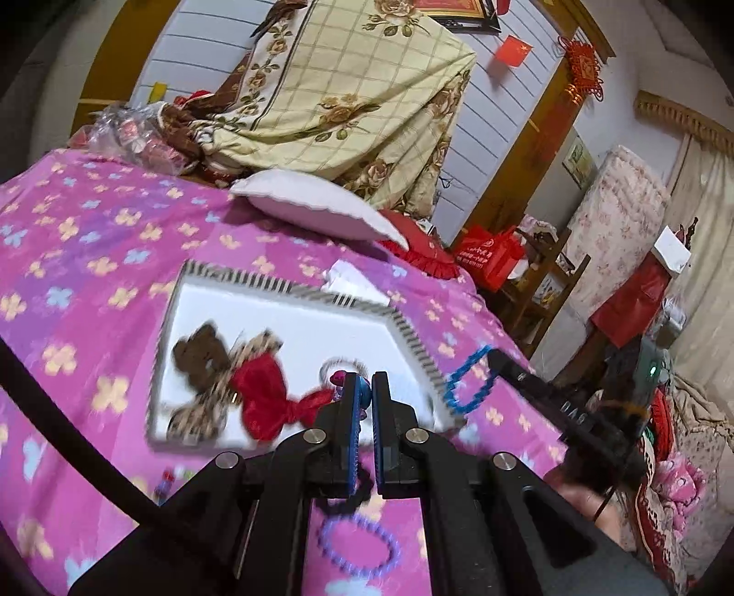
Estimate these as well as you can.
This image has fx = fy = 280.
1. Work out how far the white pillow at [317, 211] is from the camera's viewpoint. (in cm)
~54.1 cm.
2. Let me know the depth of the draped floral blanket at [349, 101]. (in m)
~0.793 m.
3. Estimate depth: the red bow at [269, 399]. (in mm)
~221 mm.
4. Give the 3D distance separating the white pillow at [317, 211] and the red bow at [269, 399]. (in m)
~0.420 m.
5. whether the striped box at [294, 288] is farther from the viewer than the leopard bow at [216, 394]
Yep.
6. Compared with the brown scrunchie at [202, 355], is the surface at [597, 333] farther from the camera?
Yep.
